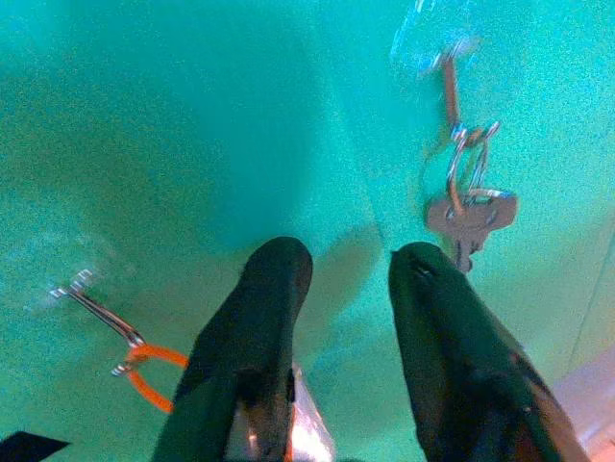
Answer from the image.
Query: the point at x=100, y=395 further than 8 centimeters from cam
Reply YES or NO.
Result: YES
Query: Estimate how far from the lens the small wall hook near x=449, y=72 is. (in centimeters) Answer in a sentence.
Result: The small wall hook near x=449, y=72 is at a depth of 9.5 centimeters.
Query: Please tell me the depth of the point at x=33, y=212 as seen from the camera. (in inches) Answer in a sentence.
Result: The depth of the point at x=33, y=212 is 3.2 inches.
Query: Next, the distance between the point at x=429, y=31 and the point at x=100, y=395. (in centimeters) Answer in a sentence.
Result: The distance separating the point at x=429, y=31 and the point at x=100, y=395 is roughly 13.0 centimeters.
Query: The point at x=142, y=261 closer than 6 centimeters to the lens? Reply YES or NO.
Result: NO
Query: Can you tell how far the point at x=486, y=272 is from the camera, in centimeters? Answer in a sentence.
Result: The estimated depth of the point at x=486, y=272 from the camera is 14.4 centimeters.
